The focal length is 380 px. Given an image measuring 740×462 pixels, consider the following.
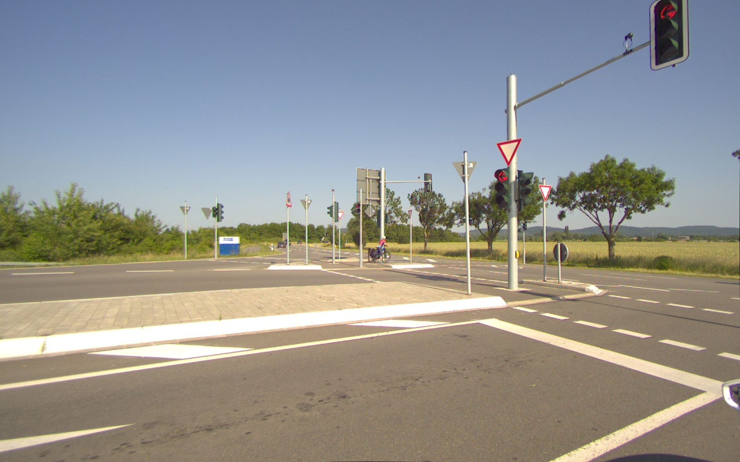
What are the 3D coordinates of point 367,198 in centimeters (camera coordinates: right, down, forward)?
(-34, -225, 2526)

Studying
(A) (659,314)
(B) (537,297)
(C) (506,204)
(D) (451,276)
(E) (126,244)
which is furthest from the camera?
(E) (126,244)

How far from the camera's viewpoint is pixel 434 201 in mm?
56814

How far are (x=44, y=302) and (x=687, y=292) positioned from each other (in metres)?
15.0

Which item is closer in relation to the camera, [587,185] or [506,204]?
[506,204]

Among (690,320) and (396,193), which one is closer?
(690,320)

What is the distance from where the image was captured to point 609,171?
31.3m

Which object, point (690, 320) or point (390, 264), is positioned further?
point (390, 264)

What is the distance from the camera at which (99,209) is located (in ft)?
108

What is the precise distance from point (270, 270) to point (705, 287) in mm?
15113

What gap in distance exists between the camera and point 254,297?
7.62m

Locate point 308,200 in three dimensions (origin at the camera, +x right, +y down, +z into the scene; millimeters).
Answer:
(-3130, -1541, 18435)

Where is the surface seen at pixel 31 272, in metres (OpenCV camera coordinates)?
(-10.32, 1.13, 11.45)

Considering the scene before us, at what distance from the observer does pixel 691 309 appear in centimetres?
791

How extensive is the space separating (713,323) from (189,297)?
32.0ft

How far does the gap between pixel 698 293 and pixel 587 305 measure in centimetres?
506

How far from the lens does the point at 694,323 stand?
6631 mm

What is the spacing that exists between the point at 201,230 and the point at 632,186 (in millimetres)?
49206

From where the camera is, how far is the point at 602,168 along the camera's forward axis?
107ft

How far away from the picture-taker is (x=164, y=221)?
37387 millimetres

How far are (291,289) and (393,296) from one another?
251 centimetres

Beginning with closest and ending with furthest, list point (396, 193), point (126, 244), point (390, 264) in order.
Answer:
point (390, 264) → point (126, 244) → point (396, 193)

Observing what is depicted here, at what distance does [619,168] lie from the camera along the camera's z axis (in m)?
31.7
